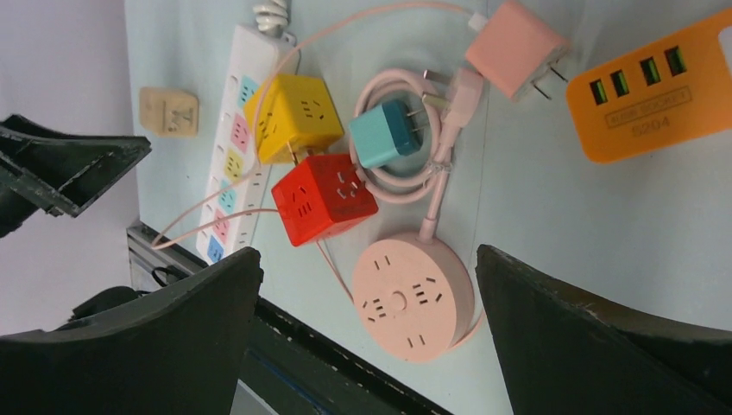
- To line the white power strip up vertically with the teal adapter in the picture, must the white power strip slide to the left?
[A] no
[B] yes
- A
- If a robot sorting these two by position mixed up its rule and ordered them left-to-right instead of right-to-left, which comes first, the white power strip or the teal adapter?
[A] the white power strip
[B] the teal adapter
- A
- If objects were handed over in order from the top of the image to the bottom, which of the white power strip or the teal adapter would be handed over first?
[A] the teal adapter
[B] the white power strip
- B
